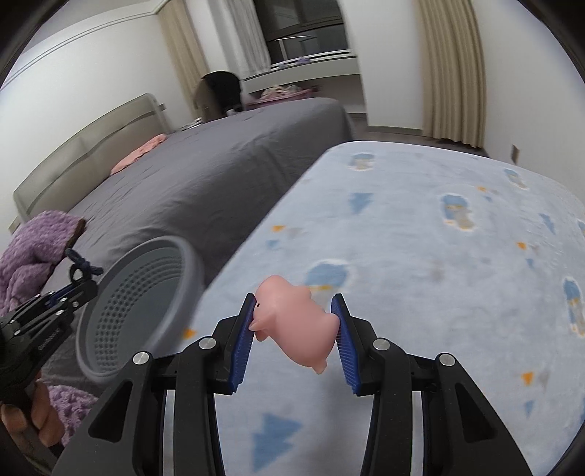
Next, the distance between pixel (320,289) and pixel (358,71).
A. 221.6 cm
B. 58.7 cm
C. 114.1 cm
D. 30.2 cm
A.

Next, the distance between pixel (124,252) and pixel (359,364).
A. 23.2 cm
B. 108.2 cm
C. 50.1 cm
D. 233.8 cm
C.

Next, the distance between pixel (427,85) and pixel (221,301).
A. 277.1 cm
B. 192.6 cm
B.

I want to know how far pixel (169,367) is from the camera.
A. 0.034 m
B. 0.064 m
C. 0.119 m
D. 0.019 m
B.

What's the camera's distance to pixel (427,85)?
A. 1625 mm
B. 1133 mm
B.

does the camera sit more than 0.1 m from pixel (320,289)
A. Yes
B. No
A.

